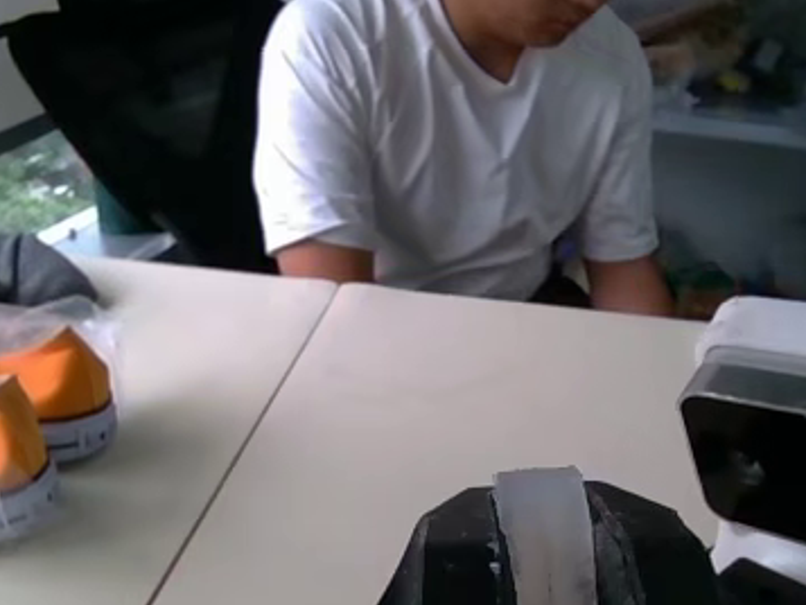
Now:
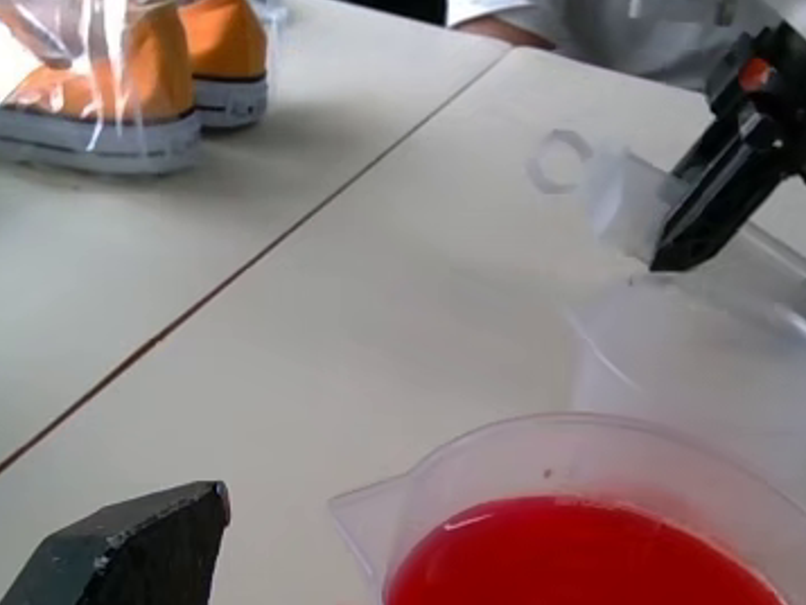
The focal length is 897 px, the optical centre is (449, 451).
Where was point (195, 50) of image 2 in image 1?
[38, 399]
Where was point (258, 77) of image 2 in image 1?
[105, 404]
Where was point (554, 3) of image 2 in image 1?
[365, 216]
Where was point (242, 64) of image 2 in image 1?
[87, 398]
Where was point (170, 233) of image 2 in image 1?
out of view
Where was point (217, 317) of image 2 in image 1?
out of view
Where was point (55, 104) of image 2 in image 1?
out of view
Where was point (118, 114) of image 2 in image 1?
out of view
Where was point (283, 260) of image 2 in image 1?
out of view
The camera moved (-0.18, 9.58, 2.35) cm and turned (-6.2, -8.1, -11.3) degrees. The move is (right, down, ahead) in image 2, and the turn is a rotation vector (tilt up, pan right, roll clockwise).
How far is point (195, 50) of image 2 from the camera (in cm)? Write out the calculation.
In image 1: (38, 399)
Lens distortion: small
With the camera's turn undone = (38, 399) rotated by (6.2, 8.1, 11.3) degrees = (204, 241)
Parallax in y = 241 - 50 = 191 px
Pixels from centre = 241 - 451 = -210 px
Depth = (focal length * move down - pixels from centre * move ahead) / parallax = (897 * 9.58 - (-210) * 2.35) / 191 = (8593.26 - (-493.5)) / 191 = 9086.76 / 191 = 47.6 cm
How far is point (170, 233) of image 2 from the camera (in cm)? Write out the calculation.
In image 1: out of view, so can't triangulate
Estimated depth ≈ 41.5 cm
